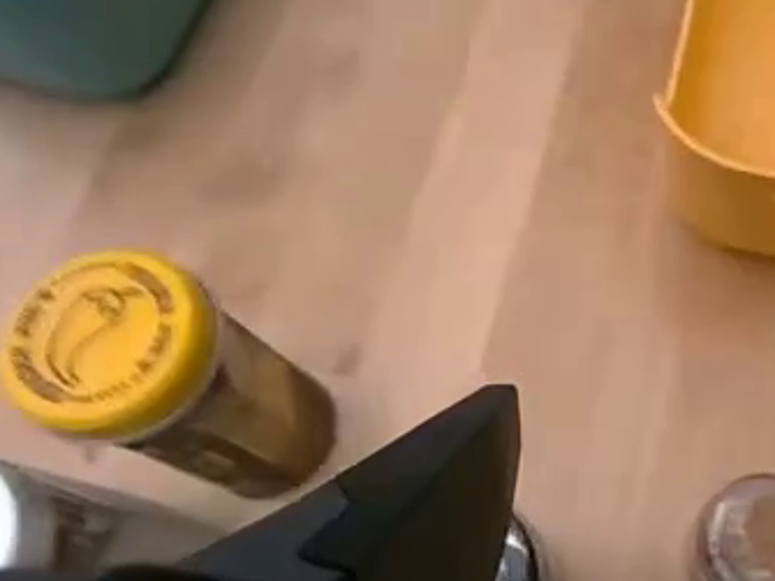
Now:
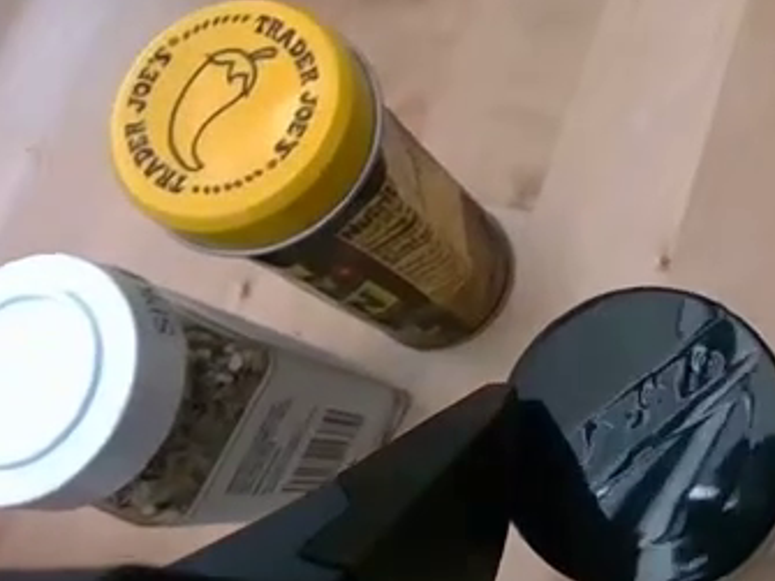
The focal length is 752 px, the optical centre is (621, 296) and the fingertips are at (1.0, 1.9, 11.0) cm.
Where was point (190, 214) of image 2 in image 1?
[66, 417]
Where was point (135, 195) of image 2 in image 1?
[18, 403]
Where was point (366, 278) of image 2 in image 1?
[207, 450]
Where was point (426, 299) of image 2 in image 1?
[259, 460]
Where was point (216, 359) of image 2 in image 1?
[76, 526]
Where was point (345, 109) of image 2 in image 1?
[193, 333]
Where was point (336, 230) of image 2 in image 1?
[187, 421]
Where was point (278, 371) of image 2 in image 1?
[126, 529]
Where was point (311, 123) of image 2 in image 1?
[166, 345]
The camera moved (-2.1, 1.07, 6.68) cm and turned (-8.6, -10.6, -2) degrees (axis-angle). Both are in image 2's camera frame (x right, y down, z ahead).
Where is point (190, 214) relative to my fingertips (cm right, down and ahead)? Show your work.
In image 1: (66, 417)
Lens distortion: too large to triangulate
Estimated depth ≈ 12.9 cm
Right of the camera = (x − centre x) × depth ÷ focal length = (190 − 621) × 12.9 ÷ 752 = -7.4 cm
Down from the camera = (y − centre y) × depth ÷ focal length = (214 − 296) × 12.9 ÷ 752 = -1.4 cm
From the fingertips = (right, down, depth) − fingertips = (-7.4, -1.4, 12.9) − (1.0, 1.9, 11.0) = (-8.4, -3.3, 1.9) cm
Between the fingers? no
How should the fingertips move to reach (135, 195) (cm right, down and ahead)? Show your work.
In image 1: (18, 403)
Lens distortion: small
With the camera's turn undone = (18, 403) rotated by (8.6, 10.6, 2) degrees = (221, 267)
Parallax in x = 221 − 135 = 86 px
Pixels from centre = 221 − 621 = -400 px
Depth = (focal length × move right − pixels from centre × move ahead) ÷ parallax = (752 × (-2.1) − (-400) × 6.68) ÷ 86 = (-1579.2 − (-2672)) ÷ 86 = 1092.8 ÷ 86 = 12.7 cm
Right of the camera = (x − centre x) × depth ÷ focal length = (135 − 621) × 12.7 ÷ 752 = -8.2 cm
Down from the camera = (y − centre y) × depth ÷ focal length = (195 − 296) × 12.7 ÷ 752 = -1.7 cm
From the fingertips = (right, down, depth) − fingertips = (-8.2, -1.7, 12.7) − (1.0, 1.9, 11.0) = (-9.2, -3.6, 1.7) cm
Between the fingers? no
